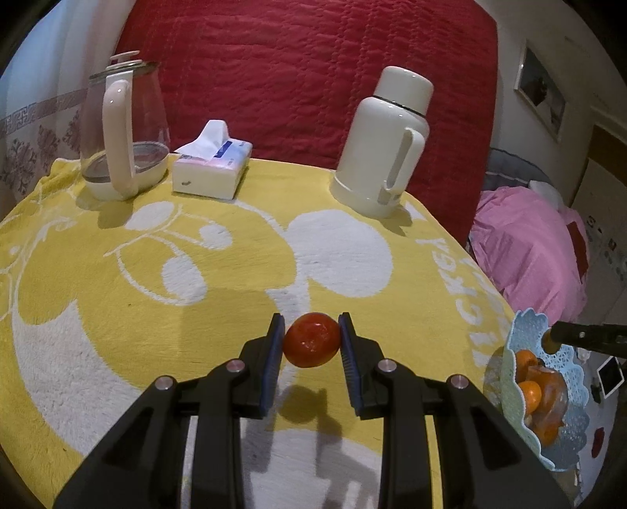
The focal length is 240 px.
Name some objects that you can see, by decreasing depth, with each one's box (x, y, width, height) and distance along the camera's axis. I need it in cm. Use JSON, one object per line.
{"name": "white thermos", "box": [330, 66, 103, 152], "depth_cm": 29.6}
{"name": "tissue pack", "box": [172, 138, 80, 61], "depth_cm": 28.3}

